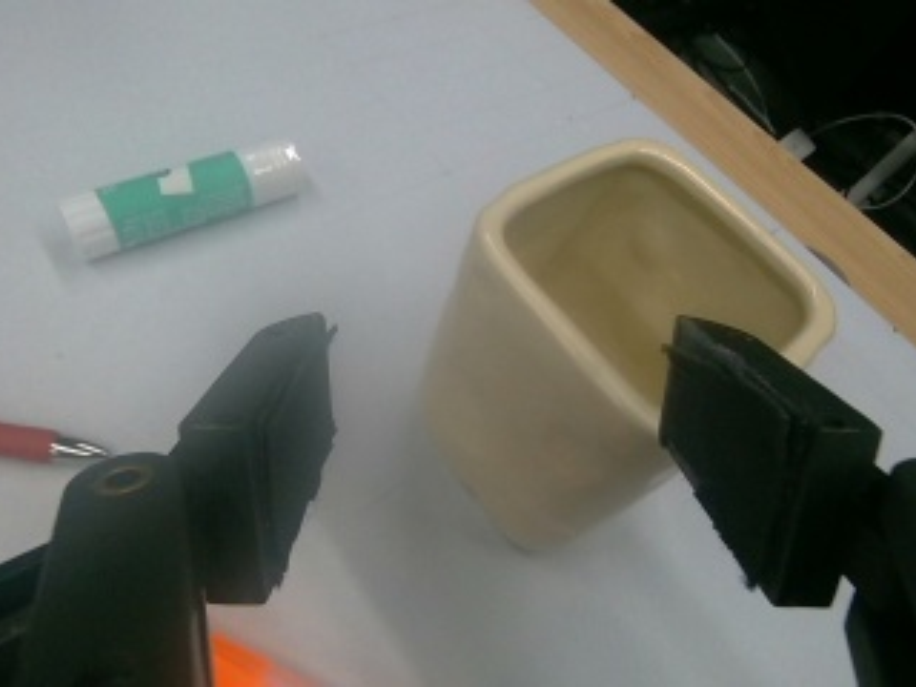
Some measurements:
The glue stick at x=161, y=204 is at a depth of 0.246 m.
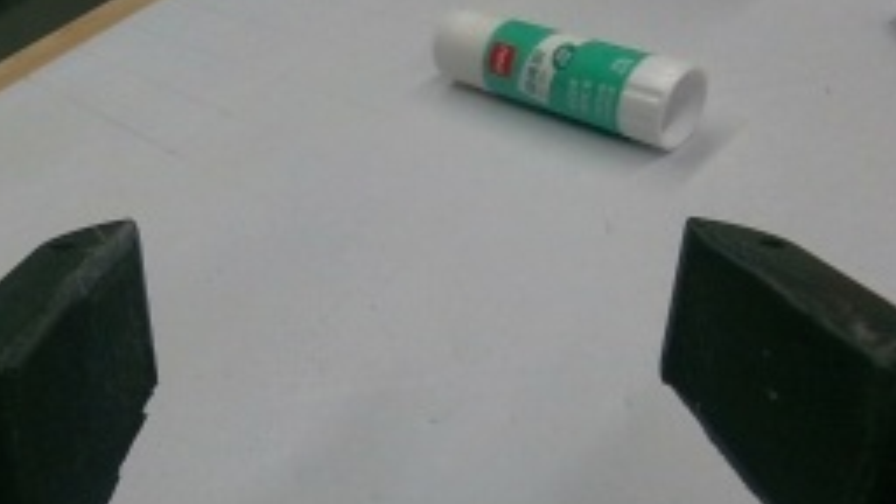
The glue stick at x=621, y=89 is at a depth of 0.228 m.
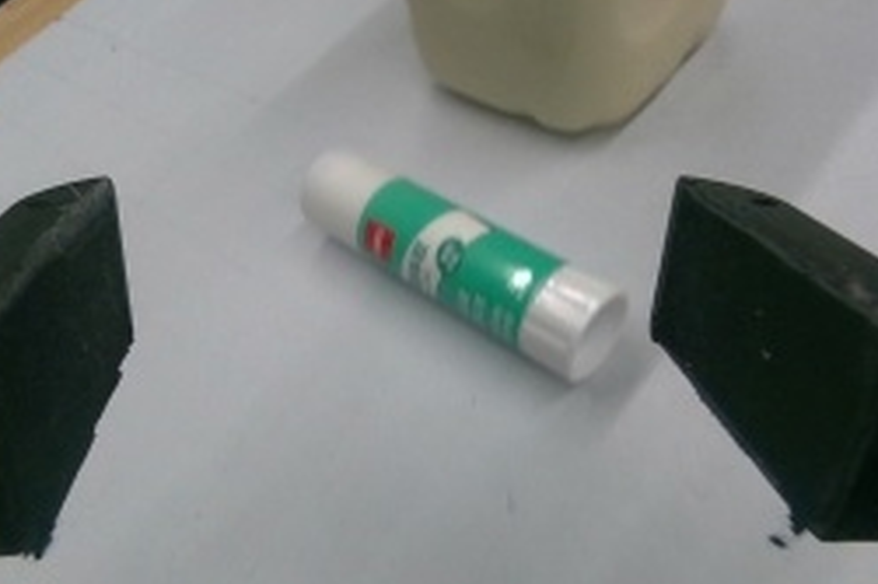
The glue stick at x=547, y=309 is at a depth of 0.178 m.
